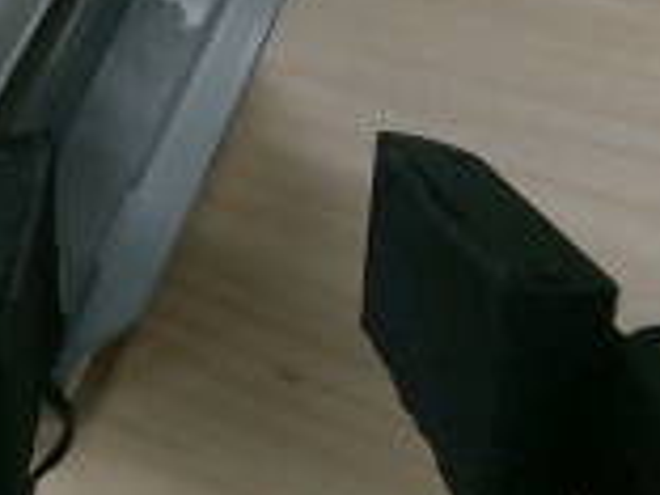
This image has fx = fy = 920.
Question: What's the camera's distance to the spot at pixel (543, 95)? Give it in millimetres. Use a full sentence.
Answer: The spot at pixel (543, 95) is at a depth of 219 mm.

Question: Estimate how far from the lens the grey latch at (200, 35) is. Give it in millimetres. Use a full sentence.
Answer: The camera is separated from the grey latch at (200, 35) by 120 mm.

Question: What's the depth of the spot at pixel (492, 344) in this frame? Give it in millimetres. Use a full sentence.
Answer: In this image, the depth of the spot at pixel (492, 344) is roughly 79 mm.

Question: Give me the depth of the spot at pixel (319, 315). Give it in millimetres. Use a full sentence.
Answer: In this image, the depth of the spot at pixel (319, 315) is roughly 205 mm.

Question: From this vantage point, how far off is the spot at pixel (112, 454)? Give it in millimetres. Use a full sentence.
Answer: The image puts the spot at pixel (112, 454) at a depth of 198 mm.

Question: How far away from the viewer does the spot at pixel (556, 188) sit? Give it in millimetres. Use a full sentence.
Answer: The spot at pixel (556, 188) sits 211 mm from the camera.

Question: How far is the spot at pixel (560, 141) from where the picture was taken? Give it in millimetres. Use a full sentence.
Answer: The spot at pixel (560, 141) appears at a camera distance of 215 mm.

Question: What's the camera depth reading for the spot at pixel (272, 175)? Give it in millimetres. Use a full sentence.
Answer: The estimated depth of the spot at pixel (272, 175) from the camera is 217 mm.

